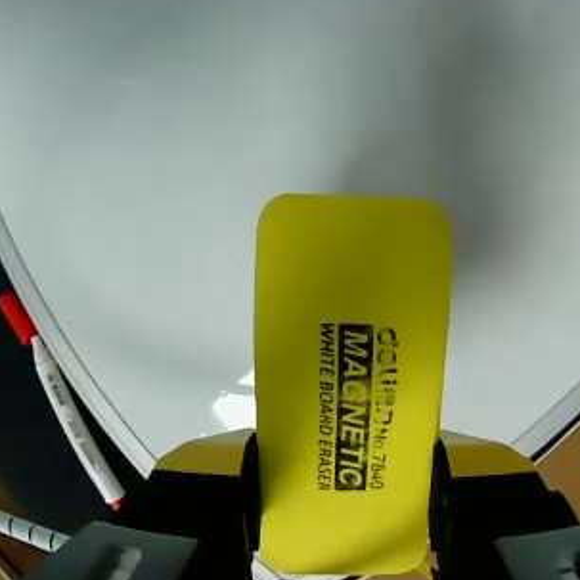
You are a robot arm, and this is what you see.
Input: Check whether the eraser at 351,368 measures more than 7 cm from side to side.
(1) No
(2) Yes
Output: (1) No
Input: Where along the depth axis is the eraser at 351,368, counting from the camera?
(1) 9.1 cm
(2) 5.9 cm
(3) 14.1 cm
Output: (1) 9.1 cm
